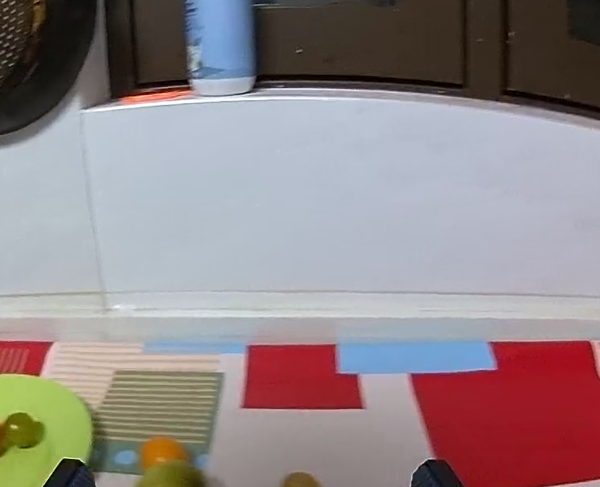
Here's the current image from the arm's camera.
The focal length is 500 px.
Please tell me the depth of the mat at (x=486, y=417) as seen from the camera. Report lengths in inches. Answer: 15.1
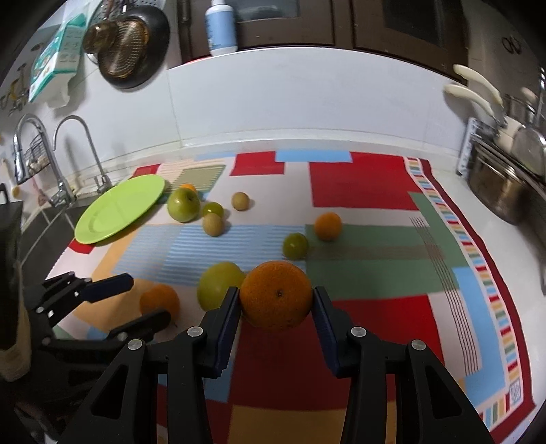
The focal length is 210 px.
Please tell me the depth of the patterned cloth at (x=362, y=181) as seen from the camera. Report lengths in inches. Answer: 13.4
